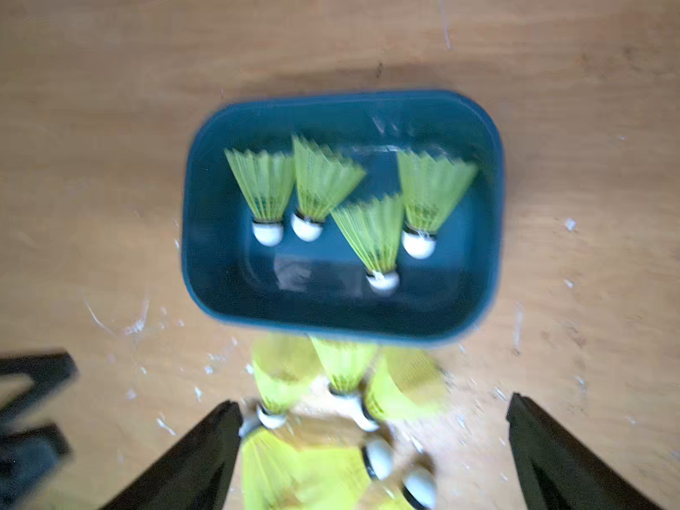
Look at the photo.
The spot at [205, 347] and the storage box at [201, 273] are 10.2 centimetres apart.
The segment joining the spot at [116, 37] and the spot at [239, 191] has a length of 25.4 centimetres.
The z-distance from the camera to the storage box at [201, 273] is 25.1 centimetres.
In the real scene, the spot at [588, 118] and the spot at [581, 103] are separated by 1.3 centimetres, point to point.
